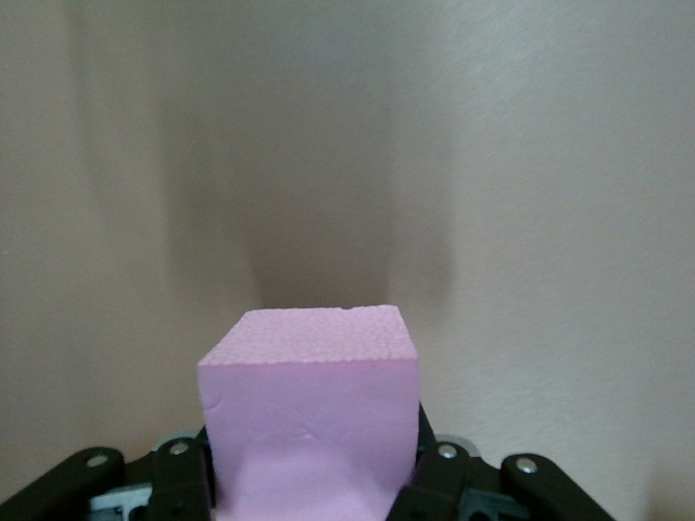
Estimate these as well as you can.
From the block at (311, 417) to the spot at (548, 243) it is 145 millimetres.
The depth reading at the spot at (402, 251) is 209 millimetres.
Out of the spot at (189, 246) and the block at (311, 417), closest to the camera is the block at (311, 417).
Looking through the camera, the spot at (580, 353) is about 199 millimetres away.
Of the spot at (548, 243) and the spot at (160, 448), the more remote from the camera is the spot at (548, 243).
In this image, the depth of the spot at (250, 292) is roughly 223 millimetres.
